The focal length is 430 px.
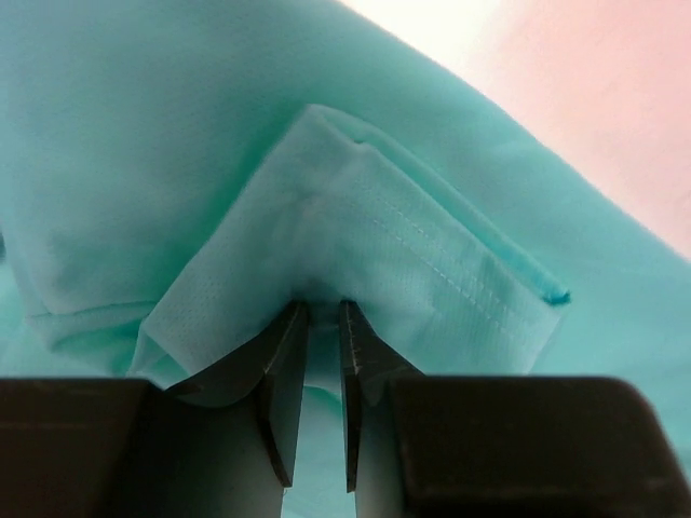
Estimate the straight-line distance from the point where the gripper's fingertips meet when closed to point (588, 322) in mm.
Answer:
104

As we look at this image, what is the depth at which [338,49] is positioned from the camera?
4.35 inches

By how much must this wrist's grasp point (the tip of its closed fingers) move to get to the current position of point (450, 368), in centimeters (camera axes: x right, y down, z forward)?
(4.8, 2.3, 0.9)

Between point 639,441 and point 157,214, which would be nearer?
point 639,441

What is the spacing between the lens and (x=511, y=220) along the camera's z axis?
0.451ft

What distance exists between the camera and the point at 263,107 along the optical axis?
11.5cm

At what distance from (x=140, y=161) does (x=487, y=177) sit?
10.1 centimetres

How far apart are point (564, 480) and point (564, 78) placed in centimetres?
11.9

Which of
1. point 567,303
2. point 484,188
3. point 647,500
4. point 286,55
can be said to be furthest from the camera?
point 567,303

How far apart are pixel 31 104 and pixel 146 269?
0.05 meters

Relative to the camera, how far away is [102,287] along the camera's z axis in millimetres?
128

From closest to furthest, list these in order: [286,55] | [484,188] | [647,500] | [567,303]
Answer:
[647,500] → [286,55] → [484,188] → [567,303]

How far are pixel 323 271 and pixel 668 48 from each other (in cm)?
11.5

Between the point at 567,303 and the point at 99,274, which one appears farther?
the point at 567,303

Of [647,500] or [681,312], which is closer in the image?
[647,500]

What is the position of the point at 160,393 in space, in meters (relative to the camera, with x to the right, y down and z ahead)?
(-0.016, 0.012, 0.038)

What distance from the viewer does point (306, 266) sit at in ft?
0.44

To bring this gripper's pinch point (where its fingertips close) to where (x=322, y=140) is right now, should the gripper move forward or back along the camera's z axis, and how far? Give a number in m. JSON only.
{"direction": "back", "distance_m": 0.030}

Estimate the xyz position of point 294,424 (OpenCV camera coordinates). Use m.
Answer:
(-0.011, 0.042, 0.110)

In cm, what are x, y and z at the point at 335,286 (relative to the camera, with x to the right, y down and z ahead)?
(-0.1, 0.8, 14.0)

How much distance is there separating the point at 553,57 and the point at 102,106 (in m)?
0.12

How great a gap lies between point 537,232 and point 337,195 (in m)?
0.07

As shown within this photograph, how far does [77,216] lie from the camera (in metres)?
0.12

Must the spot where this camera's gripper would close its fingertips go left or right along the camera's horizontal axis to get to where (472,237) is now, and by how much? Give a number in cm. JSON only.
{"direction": "right", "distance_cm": 4.9}

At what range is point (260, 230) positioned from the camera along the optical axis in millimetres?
127

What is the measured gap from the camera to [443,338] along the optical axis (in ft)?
0.50

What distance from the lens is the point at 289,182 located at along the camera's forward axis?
0.402 feet
